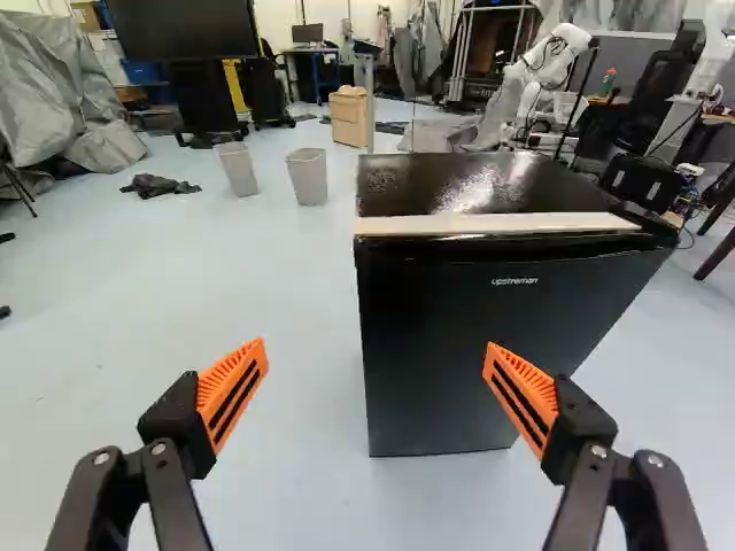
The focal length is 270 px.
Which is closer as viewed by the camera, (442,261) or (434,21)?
(442,261)

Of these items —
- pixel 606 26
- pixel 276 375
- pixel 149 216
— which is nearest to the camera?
pixel 276 375

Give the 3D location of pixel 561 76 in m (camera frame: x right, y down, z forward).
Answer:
(1.371, -1.601, 2.023)

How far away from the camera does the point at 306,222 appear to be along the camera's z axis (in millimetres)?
2025

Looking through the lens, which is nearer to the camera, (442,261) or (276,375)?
(442,261)

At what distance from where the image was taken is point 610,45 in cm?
235.0

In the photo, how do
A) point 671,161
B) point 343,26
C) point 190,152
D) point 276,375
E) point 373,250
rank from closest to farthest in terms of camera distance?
point 373,250, point 276,375, point 671,161, point 190,152, point 343,26

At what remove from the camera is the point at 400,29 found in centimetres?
608.0

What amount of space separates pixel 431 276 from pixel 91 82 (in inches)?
170.54

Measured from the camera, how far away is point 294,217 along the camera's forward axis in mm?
2081

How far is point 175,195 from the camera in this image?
244.2cm

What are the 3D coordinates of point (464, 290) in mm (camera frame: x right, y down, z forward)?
(131, 5, 422)

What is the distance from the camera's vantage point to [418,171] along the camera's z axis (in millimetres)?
580

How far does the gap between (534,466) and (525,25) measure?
545.3 cm

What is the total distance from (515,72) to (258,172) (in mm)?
2456

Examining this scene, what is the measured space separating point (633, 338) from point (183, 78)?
16.076 ft

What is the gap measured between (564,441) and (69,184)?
14.465 ft

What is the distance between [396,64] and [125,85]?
17.377ft

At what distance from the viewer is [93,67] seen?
2540mm

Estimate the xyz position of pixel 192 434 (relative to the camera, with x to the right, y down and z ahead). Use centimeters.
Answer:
(-7.5, 5.9, 10.8)

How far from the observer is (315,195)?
85.06 inches

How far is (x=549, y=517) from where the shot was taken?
2.448 ft

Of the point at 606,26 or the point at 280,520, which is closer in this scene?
the point at 280,520
